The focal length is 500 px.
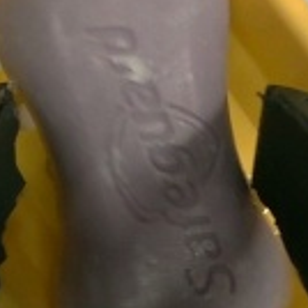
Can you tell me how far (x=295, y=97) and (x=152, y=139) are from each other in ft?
0.113

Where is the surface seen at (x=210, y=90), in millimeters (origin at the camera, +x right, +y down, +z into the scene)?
(9, -11, 88)

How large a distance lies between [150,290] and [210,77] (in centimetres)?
3.8

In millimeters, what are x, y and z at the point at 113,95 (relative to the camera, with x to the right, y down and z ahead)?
(-7, -10, 82)

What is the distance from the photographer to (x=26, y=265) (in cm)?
10.8

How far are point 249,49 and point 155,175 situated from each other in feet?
0.171

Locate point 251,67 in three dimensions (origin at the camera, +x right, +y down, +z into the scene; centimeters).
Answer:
(2.4, -2.1, 12.5)

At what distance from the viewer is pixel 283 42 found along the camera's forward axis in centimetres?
11.2

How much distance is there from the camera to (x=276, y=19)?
0.109 metres

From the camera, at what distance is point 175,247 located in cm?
8.7

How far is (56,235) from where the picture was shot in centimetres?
11.6

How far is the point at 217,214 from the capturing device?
0.291 feet

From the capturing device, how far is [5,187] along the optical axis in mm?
84

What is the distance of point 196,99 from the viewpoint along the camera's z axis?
0.086m

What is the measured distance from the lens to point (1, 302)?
105mm

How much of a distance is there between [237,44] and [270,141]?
0.037 m
